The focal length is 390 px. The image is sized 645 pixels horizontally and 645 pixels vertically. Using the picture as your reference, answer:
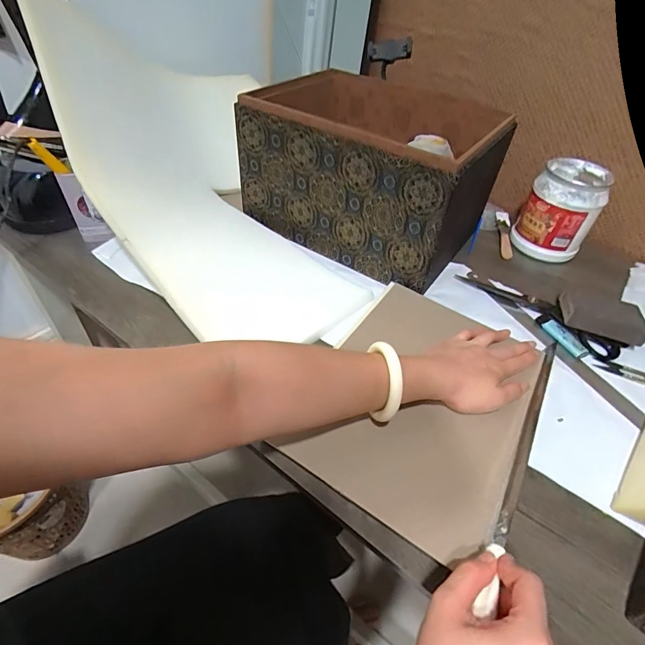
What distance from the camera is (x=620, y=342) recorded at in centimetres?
55.4

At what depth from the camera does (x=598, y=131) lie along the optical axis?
69.8 centimetres

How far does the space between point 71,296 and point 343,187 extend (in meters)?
0.415

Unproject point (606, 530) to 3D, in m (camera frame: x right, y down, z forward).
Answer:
(0.276, 0.202, 0.380)

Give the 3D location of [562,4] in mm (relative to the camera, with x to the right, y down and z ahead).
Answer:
(395, -523, 642)

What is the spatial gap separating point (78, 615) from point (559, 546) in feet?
1.574

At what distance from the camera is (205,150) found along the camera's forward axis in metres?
1.216

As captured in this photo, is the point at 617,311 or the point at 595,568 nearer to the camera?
the point at 595,568

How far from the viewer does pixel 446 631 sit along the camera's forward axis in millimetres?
255

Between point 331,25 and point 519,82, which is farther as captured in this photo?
point 331,25

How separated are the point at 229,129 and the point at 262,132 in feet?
1.986

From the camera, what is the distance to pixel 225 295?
2.920ft

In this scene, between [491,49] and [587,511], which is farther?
[491,49]

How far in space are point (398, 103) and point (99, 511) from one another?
1267 mm

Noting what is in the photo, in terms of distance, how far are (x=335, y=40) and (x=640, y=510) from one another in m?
1.107

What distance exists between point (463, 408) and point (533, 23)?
68.9 centimetres

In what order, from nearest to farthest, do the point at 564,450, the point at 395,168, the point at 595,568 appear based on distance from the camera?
the point at 595,568 < the point at 564,450 < the point at 395,168

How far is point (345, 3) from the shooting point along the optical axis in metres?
0.930

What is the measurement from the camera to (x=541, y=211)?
2.193ft

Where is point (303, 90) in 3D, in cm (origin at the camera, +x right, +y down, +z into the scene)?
(-3.1, -39.1, 65.9)

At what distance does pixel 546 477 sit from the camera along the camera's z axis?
0.411 metres

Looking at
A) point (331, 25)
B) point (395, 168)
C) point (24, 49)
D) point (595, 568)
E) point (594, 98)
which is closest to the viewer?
point (595, 568)

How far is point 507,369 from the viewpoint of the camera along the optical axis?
471mm
